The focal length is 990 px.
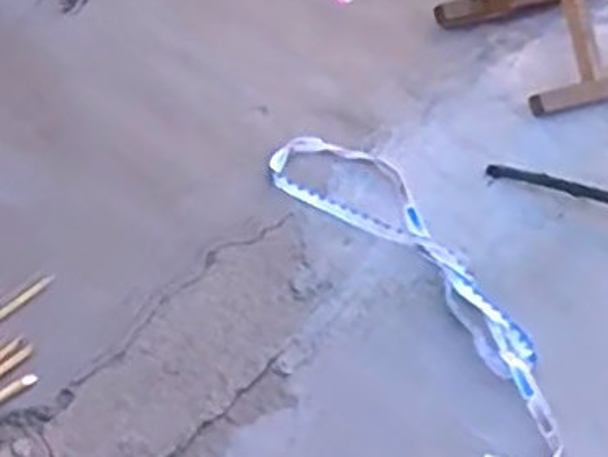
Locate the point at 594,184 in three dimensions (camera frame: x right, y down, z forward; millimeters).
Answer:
(349, -53, 1233)

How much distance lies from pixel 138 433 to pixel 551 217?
22.07 inches

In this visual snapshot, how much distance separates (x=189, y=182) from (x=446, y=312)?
0.352 meters

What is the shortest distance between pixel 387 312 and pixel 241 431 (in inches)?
8.61

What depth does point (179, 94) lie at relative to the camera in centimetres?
133.6

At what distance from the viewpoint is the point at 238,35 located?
1442 millimetres

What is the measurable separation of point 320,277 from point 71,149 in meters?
0.375

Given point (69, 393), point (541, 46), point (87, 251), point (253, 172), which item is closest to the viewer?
point (69, 393)

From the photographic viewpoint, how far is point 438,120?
1.316 meters

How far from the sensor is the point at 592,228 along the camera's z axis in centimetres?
119.1

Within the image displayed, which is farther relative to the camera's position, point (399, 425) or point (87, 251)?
point (87, 251)

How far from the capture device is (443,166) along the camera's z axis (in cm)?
124.7

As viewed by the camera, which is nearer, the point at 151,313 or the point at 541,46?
the point at 151,313

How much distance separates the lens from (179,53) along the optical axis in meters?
1.407

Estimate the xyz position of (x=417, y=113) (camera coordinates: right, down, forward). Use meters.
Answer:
(0.147, -0.150, 1.323)

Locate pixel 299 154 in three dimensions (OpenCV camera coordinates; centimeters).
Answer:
(-0.7, -9.3, 125.3)

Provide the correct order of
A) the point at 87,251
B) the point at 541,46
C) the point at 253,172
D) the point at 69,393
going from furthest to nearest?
the point at 541,46
the point at 253,172
the point at 87,251
the point at 69,393

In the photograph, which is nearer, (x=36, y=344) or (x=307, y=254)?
(x=36, y=344)

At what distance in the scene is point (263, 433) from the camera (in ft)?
3.141

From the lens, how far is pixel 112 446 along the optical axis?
3.047 feet

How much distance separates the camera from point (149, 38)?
4.699 feet

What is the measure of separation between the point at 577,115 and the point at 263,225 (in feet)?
1.483

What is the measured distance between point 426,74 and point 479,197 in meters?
0.253
